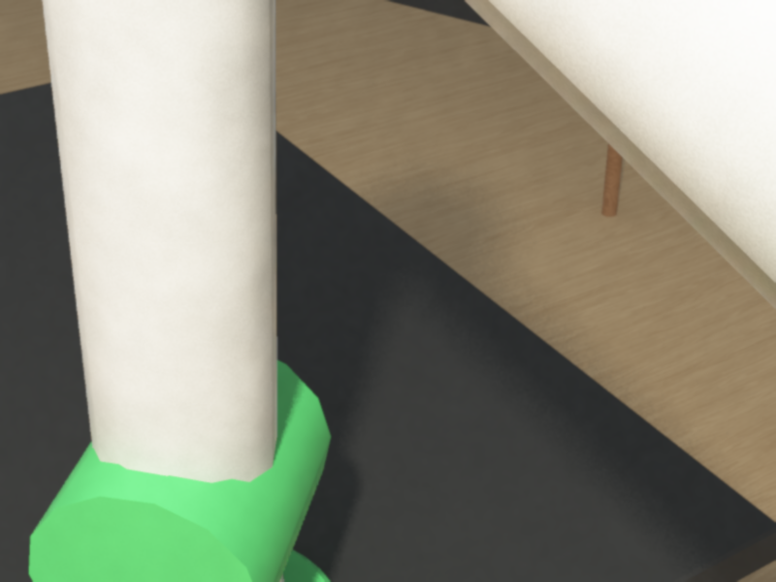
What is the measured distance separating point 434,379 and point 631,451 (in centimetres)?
14.3

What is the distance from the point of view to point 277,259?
970 millimetres

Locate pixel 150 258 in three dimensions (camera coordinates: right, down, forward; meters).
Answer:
(-0.086, -0.012, 0.445)

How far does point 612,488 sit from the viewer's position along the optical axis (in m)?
0.743

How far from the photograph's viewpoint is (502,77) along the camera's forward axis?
2804mm

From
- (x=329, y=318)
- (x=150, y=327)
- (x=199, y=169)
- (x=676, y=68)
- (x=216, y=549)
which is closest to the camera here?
(x=676, y=68)

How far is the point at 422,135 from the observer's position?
2.555 m

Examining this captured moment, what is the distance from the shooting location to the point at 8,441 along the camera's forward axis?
786 millimetres

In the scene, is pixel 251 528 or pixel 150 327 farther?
pixel 251 528

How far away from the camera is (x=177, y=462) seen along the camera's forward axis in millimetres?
500

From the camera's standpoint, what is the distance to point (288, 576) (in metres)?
0.638

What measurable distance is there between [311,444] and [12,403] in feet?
1.063

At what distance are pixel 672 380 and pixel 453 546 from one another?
1.201 metres

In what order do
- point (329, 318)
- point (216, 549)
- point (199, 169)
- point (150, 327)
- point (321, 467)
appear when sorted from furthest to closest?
point (329, 318) → point (321, 467) → point (216, 549) → point (150, 327) → point (199, 169)

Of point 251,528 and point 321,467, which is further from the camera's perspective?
point 321,467

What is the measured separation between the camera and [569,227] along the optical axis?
222.7 cm

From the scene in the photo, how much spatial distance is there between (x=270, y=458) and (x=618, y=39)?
32.5 cm

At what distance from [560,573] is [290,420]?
20.8 cm

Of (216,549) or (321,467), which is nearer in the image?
(216,549)

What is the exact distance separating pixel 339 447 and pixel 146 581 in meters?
0.272

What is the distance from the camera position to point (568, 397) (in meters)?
0.818

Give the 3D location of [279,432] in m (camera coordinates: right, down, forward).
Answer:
(-0.049, 0.064, 0.556)

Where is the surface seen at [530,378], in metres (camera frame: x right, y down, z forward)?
(0.096, 0.060, 0.836)
